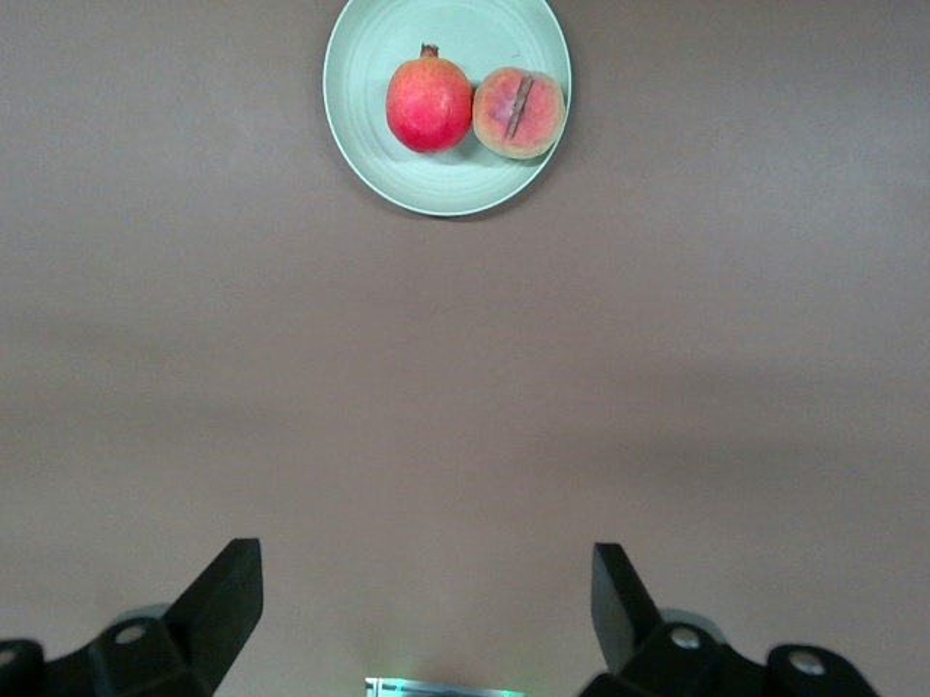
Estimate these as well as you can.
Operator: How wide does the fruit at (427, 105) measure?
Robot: Looks like 7.9 cm.
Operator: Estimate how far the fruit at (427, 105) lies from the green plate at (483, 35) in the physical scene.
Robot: roughly 10.7 cm
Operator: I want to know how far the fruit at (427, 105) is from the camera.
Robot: Estimated at 47.5 cm.
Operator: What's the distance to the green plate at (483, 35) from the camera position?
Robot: The green plate at (483, 35) sits about 51.9 cm away.
